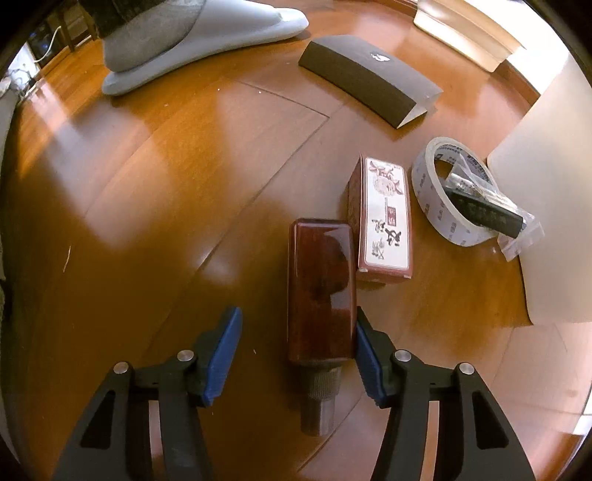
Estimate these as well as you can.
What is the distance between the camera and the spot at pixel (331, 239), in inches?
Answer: 4.4 inches
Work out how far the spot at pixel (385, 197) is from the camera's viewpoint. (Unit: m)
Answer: 0.122 meters
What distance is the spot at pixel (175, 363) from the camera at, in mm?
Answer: 71 millimeters
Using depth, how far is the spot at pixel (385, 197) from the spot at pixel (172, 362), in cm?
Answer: 13.5 centimeters
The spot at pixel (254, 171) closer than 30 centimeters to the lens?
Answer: yes
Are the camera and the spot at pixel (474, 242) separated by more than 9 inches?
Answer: no
